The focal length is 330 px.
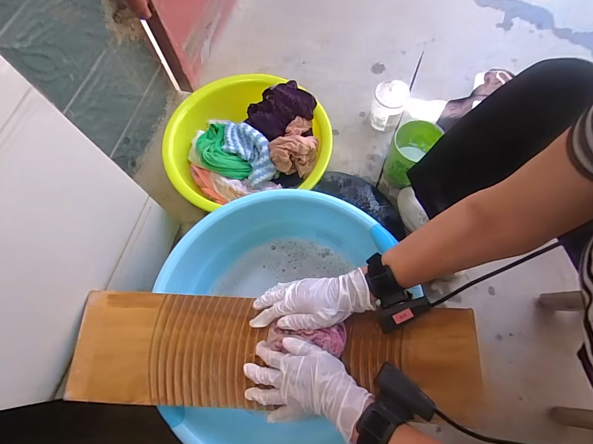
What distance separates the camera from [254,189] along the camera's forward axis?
0.713 meters

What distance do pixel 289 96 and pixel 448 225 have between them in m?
0.485

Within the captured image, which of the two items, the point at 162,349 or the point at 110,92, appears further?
the point at 110,92

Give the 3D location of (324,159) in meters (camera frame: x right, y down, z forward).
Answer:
(0.060, -0.137, 0.711)

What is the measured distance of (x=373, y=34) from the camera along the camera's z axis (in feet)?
3.303

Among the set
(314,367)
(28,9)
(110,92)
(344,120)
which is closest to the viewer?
(314,367)

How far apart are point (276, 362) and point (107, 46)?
65.6 cm

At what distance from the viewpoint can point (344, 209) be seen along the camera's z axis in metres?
0.573

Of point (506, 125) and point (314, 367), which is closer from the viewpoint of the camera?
point (314, 367)

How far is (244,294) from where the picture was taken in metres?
0.680

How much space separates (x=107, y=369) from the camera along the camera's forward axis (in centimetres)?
48.1

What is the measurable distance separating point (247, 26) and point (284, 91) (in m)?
0.424

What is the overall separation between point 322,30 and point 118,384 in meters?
1.044

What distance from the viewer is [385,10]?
1061mm

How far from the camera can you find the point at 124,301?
0.514 metres

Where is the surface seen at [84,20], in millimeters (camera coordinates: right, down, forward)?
(-370, -352, 569)

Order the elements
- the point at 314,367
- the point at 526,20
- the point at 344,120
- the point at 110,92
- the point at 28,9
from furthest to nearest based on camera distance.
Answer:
the point at 526,20 > the point at 344,120 > the point at 110,92 > the point at 28,9 > the point at 314,367

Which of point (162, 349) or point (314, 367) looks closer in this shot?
point (314, 367)

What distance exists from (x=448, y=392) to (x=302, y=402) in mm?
207

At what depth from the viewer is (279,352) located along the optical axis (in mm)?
446

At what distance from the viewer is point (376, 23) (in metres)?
1.024

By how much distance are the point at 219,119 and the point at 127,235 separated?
1.229 feet

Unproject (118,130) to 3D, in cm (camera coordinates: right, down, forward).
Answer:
(-38.8, -20.0, 71.2)
